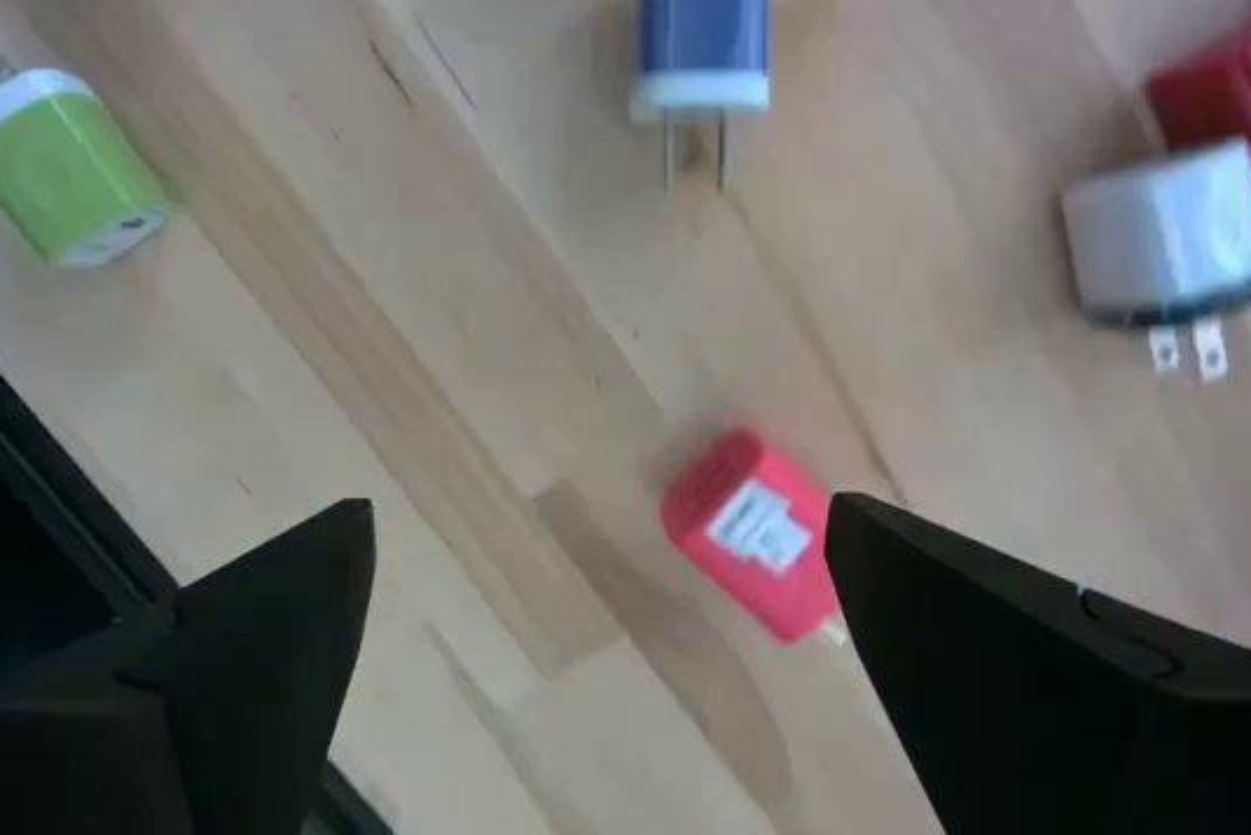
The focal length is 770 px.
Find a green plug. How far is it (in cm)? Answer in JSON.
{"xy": [61, 164], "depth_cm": 16.4}
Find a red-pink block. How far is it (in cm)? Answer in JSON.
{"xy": [754, 532], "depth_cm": 17.2}
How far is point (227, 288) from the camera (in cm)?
19.6
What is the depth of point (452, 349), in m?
0.198
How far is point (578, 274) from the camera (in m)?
0.193
